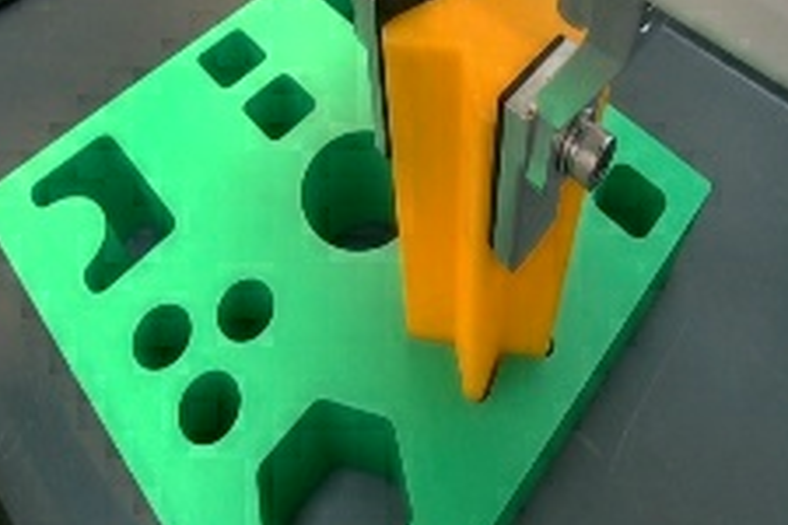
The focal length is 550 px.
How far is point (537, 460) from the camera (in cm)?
19.7
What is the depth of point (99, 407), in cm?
20.1
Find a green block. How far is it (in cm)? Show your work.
Location: (204, 250)
Edge pixels: (39, 154), (536, 475)
Size in the image = sqrt((536 - 39)^2 + (475 - 154)^2) = 592 px
Physical size ≈ 24.9 cm
Distance from the camera = focal length * physical size / size in the image = 550 * 24.9 / 592 = 23.1 cm
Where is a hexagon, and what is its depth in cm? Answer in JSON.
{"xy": [334, 495], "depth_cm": 23.6}
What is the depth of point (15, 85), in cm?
34.5
